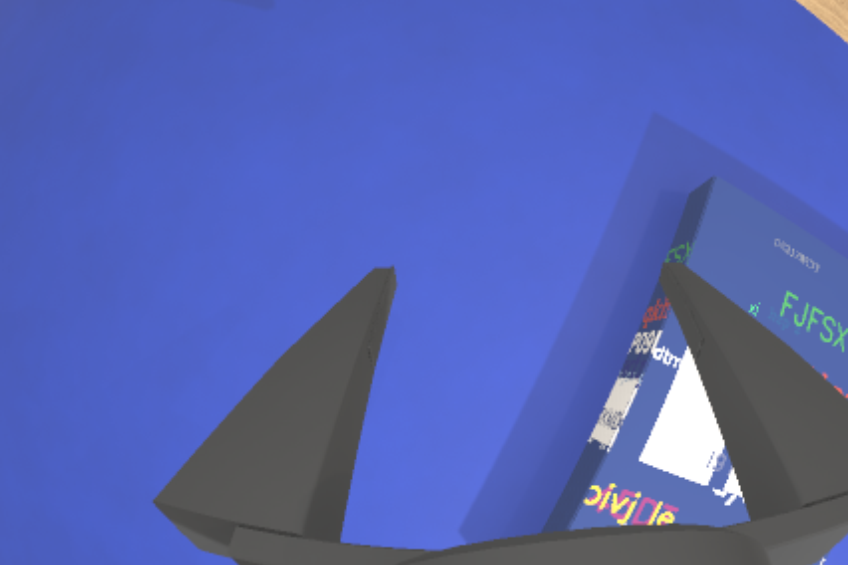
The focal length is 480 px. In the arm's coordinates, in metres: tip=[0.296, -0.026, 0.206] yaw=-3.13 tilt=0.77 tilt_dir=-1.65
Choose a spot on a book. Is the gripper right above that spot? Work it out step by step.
Book: at (663, 398)
Going straight down, the gripper lands at: (495, 310)
Gap right in the picture ≈ 0.076 m
Gap up in the picture ≈ -0.047 m
Picture right, in the arm's axes = (cos(yaw), sin(yaw)) = (cos(-3.13), sin(-3.13)) = (-1.000, -0.012)
Picture up, in the arm's axes = (-sin(yaw), cos(yaw)) = (0.012, -1.000)
Move = gap right × picture right + gap up × picture up = 0.076 × (-1.000, -0.012) + (-0.047) × (0.012, -1.000) = (-0.077, 0.046) m
Goal = tip + move = (0.296, -0.026) + (-0.077, 0.046) = (0.219, 0.020) m
Distance to move = √((-0.077)² + 0.046²) = 0.090 m
Lined up (within 0.02 m)? 0.090 ≥ 0.02, so no
